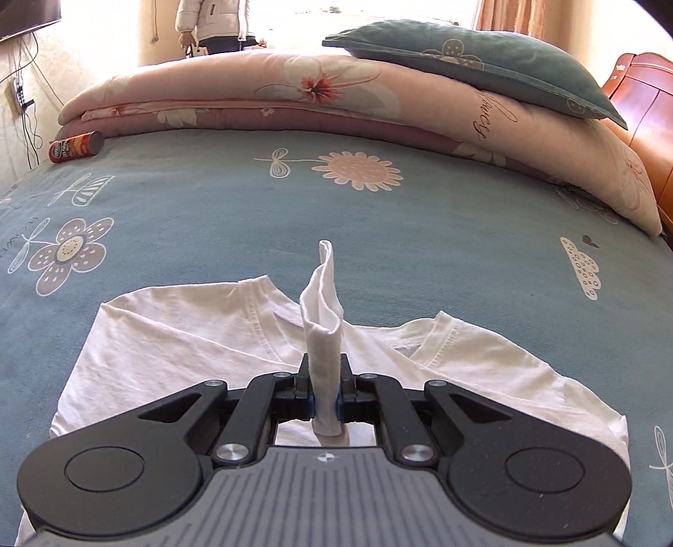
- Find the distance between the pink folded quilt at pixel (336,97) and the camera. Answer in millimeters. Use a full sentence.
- The z-distance from the camera to the pink folded quilt at pixel (336,97) is 536 millimeters.
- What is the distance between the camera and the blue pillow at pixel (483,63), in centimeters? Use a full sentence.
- The z-distance from the camera to the blue pillow at pixel (483,63) is 47.7 centimeters.
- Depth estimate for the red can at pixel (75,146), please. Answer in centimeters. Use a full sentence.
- In this image, the depth of the red can at pixel (75,146) is roughly 57.4 centimeters.
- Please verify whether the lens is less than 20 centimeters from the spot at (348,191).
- no
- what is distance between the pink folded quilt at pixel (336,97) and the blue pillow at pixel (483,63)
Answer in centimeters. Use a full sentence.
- The distance of the pink folded quilt at pixel (336,97) from the blue pillow at pixel (483,63) is about 33.9 centimeters.
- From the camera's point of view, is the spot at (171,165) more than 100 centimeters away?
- no
